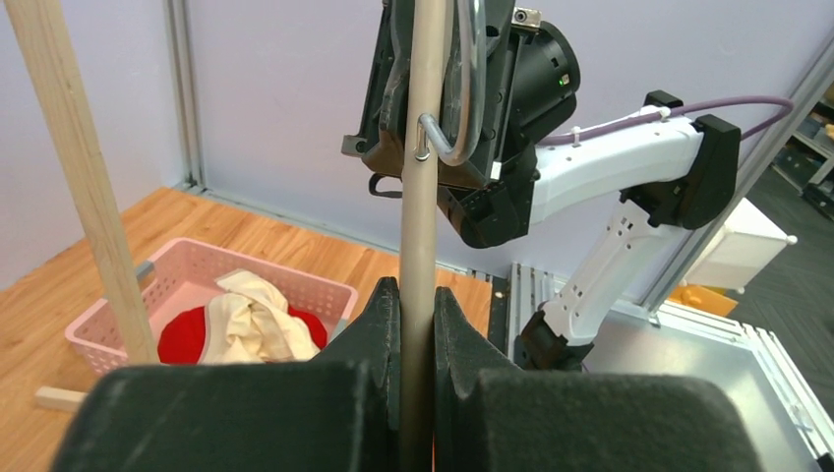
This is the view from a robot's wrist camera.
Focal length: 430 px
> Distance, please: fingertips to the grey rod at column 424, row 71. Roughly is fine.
Estimated at 0.07 meters.
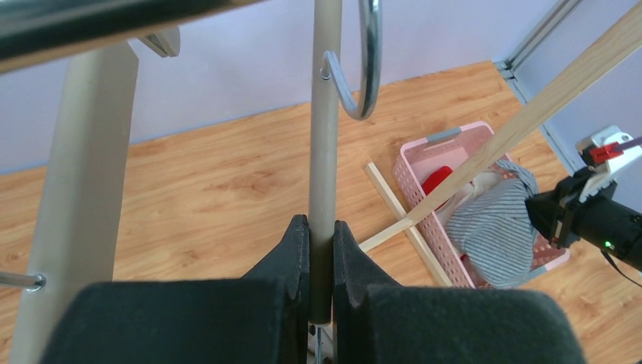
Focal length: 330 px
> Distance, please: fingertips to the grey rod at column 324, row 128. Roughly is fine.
Estimated at 0.05 meters.
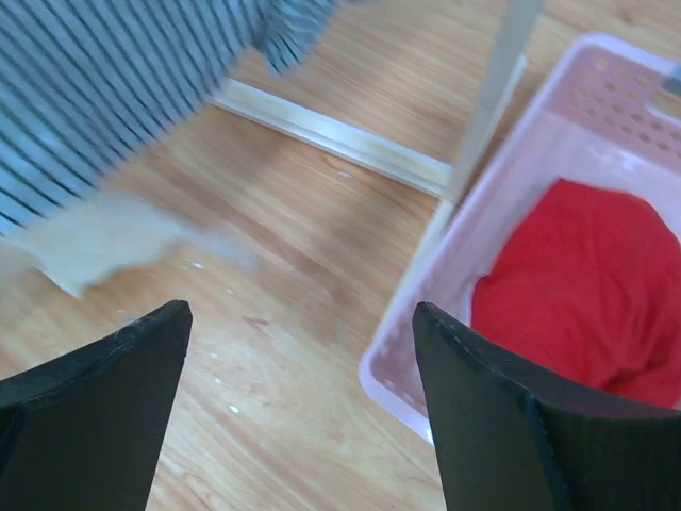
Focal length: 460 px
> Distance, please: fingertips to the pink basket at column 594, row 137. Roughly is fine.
Estimated at 0.35 meters.
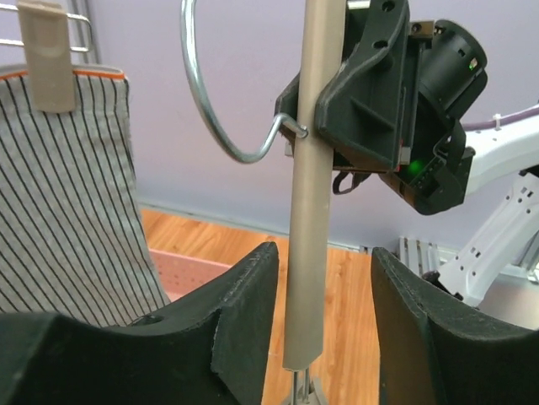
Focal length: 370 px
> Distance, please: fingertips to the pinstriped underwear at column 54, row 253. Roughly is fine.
Estimated at 0.21 meters.
